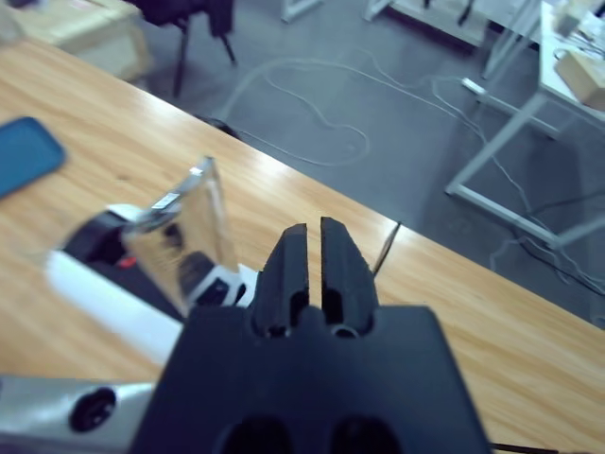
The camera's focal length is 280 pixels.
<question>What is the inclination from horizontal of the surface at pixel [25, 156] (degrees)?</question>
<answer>about 0 deg</answer>
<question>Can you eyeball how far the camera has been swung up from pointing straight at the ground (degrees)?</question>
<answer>about 34 deg</answer>
